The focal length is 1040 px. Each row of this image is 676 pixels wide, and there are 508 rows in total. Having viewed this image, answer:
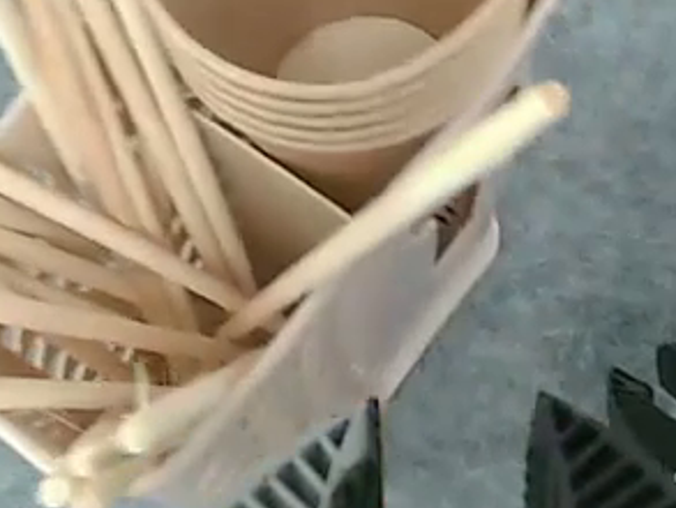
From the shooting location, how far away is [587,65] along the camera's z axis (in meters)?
0.380

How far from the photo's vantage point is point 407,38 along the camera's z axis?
10.32 inches

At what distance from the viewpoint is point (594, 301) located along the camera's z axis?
34.8cm

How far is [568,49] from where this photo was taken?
38.4cm

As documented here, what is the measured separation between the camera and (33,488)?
0.338 meters

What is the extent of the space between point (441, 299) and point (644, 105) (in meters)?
0.110

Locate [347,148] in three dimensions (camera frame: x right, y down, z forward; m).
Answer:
(0.002, -0.021, 0.205)

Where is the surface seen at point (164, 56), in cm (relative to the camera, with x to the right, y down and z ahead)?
(-3.3, -3.8, 21.0)

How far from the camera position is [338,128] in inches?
7.79

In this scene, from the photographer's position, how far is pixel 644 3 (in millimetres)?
389

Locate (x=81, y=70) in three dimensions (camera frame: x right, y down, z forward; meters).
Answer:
(-0.050, -0.036, 0.213)

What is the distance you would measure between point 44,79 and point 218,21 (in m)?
0.044

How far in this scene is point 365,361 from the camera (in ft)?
0.951

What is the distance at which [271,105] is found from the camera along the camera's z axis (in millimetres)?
193

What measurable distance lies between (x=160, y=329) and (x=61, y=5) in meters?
0.070

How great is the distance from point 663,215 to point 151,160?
0.657 feet
